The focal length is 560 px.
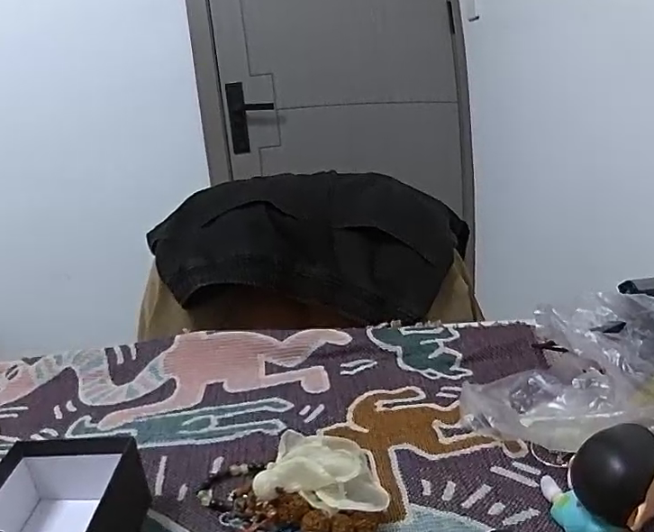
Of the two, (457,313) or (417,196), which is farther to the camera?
(417,196)

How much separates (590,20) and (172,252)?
99.3 centimetres

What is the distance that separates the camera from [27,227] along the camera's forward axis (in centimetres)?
173.4

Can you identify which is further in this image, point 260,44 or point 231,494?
point 260,44

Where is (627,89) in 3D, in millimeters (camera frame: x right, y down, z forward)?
(603, -377, 960)

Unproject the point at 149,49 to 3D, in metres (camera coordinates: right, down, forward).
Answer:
(-0.540, -0.729, 1.655)

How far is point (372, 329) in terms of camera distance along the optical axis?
628 millimetres

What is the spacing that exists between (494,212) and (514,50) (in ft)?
1.78

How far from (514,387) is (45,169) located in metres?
1.72

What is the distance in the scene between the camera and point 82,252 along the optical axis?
1.79 metres

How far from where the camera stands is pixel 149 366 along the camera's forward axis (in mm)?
605

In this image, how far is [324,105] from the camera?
5.829 feet

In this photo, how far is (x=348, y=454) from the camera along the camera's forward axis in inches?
14.05

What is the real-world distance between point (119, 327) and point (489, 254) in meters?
1.31

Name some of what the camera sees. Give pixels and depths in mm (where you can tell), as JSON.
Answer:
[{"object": "black jacket", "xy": [309, 248], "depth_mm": 853}, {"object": "crumpled clear plastic bag", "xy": [642, 383]}]

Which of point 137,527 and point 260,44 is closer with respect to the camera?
point 137,527

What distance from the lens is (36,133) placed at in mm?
1662

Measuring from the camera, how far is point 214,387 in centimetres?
56.1
